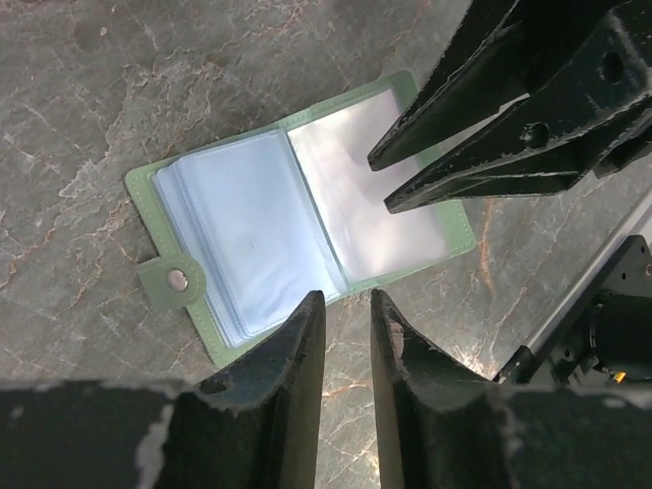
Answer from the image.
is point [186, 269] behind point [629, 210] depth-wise No
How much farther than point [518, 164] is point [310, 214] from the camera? 7.0 centimetres.
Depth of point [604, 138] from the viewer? Its depth is about 13.9 centimetres.
